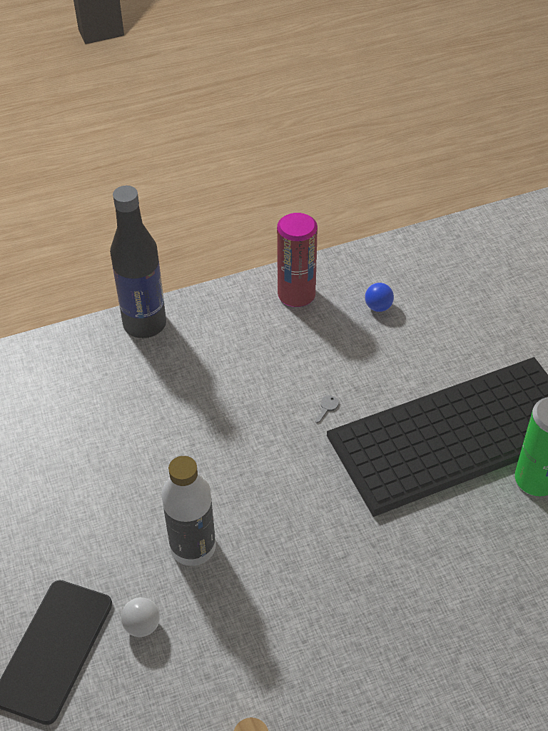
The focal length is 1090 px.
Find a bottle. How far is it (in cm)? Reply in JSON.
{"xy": [188, 512], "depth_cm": 116.9}
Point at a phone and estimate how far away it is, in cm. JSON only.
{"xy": [53, 652], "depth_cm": 118.0}
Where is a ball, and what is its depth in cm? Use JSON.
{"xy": [140, 617], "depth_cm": 117.1}
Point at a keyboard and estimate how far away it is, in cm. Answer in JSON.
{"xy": [440, 437], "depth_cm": 134.9}
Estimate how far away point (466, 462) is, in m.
1.323
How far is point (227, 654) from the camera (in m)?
1.184
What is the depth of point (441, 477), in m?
1.311
